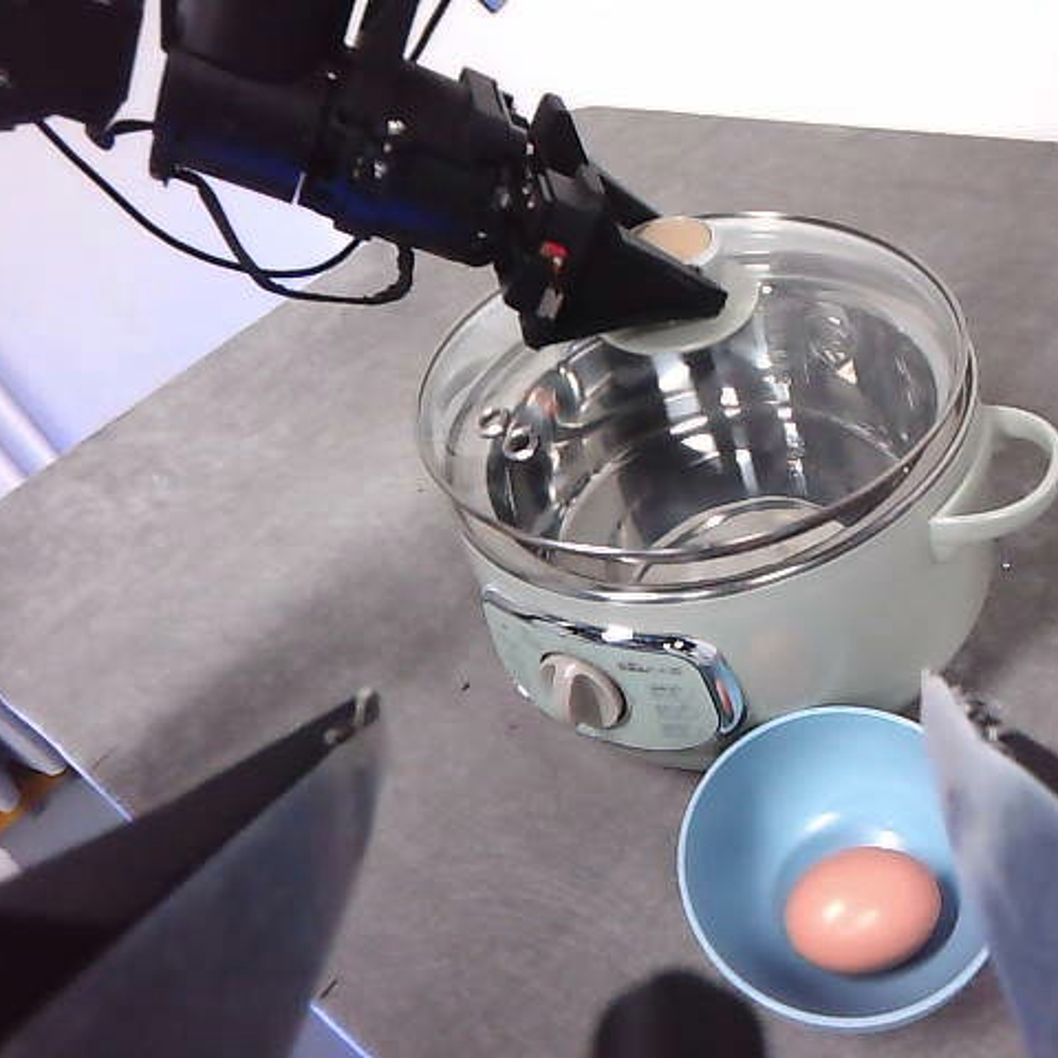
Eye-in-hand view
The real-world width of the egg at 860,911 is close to 56 mm.
